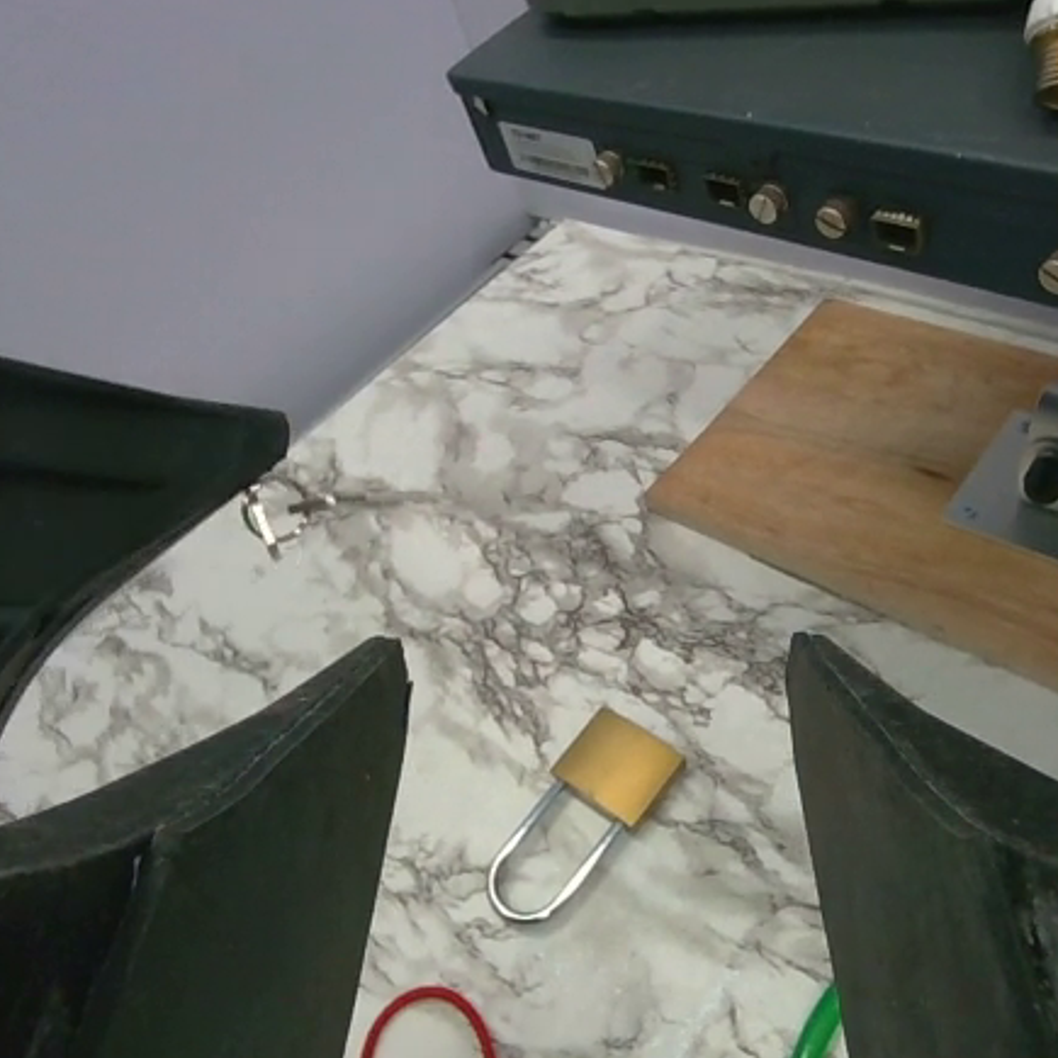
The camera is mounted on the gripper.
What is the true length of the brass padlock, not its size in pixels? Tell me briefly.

Somewhere around 0.113 m.

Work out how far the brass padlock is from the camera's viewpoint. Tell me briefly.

Looks like 0.487 m.

